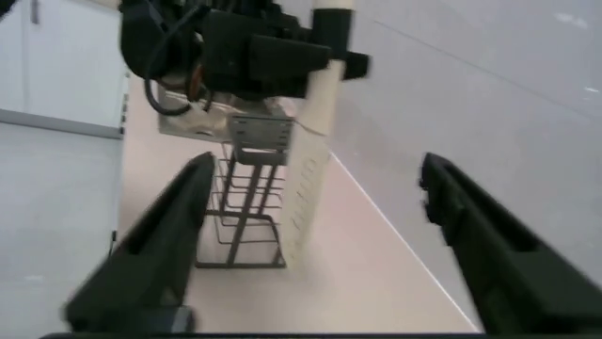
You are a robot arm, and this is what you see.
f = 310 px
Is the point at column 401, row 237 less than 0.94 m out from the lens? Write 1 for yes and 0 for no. 1
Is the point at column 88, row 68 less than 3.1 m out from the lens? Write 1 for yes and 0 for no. 1
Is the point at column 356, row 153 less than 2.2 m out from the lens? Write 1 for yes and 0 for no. 1
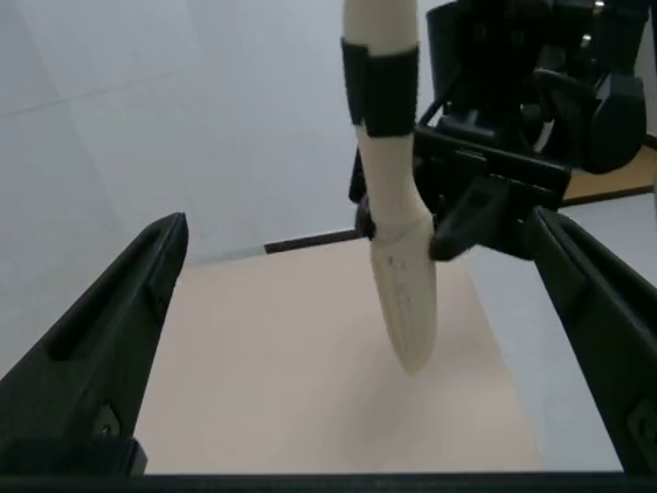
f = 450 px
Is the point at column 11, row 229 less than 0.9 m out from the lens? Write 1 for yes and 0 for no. 1
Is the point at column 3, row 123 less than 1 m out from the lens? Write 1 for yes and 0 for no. 1
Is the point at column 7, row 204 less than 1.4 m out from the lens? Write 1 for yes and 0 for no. 1
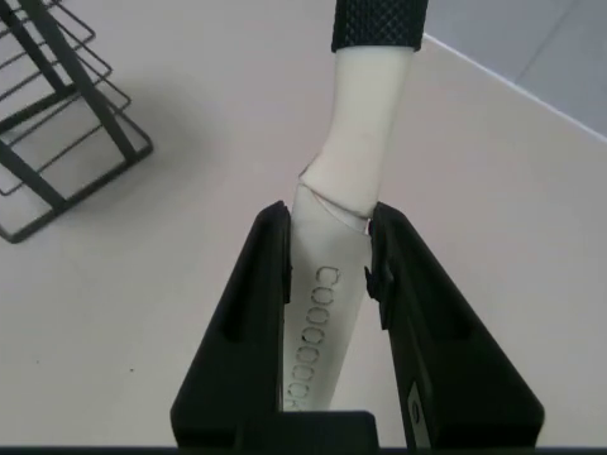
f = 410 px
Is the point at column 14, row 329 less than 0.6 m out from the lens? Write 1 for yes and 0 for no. 1
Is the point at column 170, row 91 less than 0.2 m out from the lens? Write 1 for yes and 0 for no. 0
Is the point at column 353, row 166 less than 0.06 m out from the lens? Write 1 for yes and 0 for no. 0
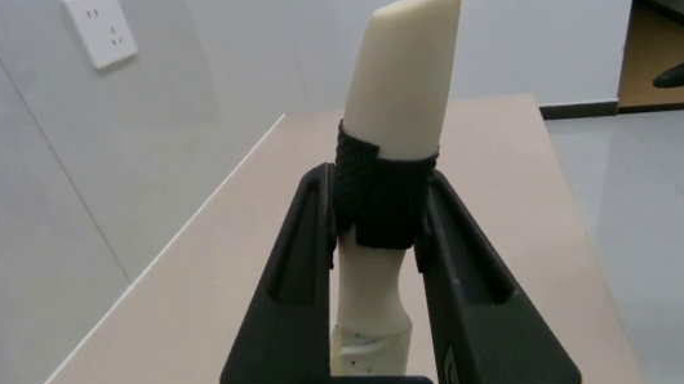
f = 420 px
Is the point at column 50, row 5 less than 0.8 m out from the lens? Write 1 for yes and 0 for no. 1
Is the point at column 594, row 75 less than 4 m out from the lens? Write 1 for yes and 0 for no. 1
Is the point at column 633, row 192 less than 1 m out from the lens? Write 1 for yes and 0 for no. 0
